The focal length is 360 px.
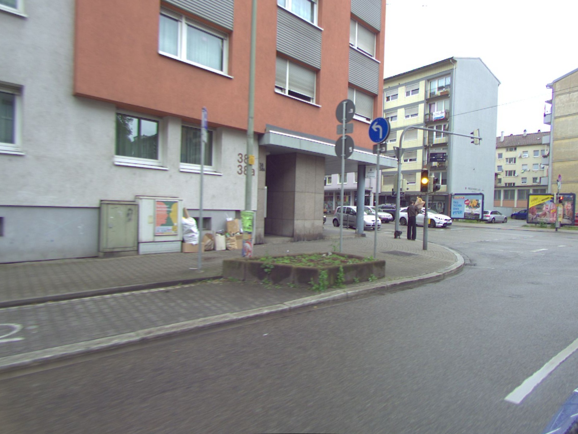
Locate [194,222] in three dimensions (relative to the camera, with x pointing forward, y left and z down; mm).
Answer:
(10574, 2762, 149)

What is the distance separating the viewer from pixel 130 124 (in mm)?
9652

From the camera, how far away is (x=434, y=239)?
57.7ft

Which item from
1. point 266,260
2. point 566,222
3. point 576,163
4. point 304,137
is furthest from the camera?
point 576,163

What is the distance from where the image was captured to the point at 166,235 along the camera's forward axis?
377 inches

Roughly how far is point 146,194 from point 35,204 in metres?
2.39

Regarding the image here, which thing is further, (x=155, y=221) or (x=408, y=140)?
(x=408, y=140)

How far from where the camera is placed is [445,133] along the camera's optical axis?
4177 centimetres

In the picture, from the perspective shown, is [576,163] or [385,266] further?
[576,163]

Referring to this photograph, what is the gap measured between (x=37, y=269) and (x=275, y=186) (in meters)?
8.51

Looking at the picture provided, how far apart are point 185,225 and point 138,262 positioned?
2115mm

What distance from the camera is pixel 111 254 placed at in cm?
863

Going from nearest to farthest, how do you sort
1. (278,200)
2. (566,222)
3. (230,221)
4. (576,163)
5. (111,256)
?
(111,256)
(230,221)
(278,200)
(566,222)
(576,163)

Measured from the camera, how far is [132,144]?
975 cm

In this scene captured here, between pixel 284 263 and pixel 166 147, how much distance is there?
5174mm

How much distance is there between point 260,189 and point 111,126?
4820 millimetres

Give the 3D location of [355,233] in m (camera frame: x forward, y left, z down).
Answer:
(15.84, -2.97, 0.71)

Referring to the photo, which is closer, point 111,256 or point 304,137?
point 111,256

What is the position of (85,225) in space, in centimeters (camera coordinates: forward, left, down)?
(854, 478, 19)

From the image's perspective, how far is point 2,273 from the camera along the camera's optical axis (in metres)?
6.45

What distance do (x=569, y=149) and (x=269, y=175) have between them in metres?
48.9

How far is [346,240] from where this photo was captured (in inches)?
559

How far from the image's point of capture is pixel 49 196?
799 cm
